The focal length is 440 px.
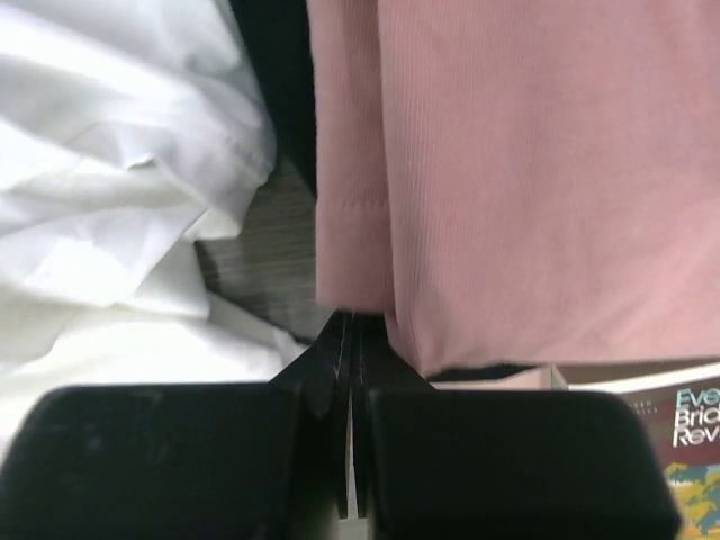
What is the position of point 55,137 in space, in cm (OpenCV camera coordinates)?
(-8.5, -3.6, 12.1)

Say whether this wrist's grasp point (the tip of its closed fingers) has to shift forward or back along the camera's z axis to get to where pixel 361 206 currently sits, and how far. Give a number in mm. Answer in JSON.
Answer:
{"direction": "back", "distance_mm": 49}

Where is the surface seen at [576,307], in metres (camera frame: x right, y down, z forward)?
(0.048, 0.009, 0.099)

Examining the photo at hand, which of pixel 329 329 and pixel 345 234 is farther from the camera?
pixel 329 329

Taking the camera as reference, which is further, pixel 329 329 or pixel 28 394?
pixel 28 394

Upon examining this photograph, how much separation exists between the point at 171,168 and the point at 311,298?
0.072 m

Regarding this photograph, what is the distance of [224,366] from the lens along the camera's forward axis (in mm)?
157

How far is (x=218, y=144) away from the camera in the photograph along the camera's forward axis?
0.404 feet

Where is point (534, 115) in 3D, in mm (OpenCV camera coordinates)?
(33, -30, 85)

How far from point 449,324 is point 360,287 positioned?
23mm

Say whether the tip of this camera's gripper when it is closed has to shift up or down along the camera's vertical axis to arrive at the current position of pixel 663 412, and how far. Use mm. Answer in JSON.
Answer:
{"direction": "down", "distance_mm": 43}

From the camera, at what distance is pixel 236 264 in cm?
16.0

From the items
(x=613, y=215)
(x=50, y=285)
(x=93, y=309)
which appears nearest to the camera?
(x=613, y=215)

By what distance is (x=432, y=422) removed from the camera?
0.108 feet

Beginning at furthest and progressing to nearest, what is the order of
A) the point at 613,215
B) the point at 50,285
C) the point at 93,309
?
the point at 93,309, the point at 50,285, the point at 613,215

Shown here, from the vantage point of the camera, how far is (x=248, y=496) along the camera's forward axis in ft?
0.099

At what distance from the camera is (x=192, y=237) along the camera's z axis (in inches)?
5.90

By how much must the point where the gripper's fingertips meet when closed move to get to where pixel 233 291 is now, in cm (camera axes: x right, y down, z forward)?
(-4.5, -1.0, 1.4)

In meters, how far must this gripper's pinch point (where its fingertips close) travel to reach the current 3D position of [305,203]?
0.045

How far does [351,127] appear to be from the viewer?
9.6 cm

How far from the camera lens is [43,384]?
0.476 ft

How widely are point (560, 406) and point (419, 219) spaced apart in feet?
0.186

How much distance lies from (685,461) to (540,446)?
22.3 cm

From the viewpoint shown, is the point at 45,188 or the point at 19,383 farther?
the point at 19,383

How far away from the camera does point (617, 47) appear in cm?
8.6

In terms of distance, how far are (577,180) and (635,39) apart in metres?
0.030

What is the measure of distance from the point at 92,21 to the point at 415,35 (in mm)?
92
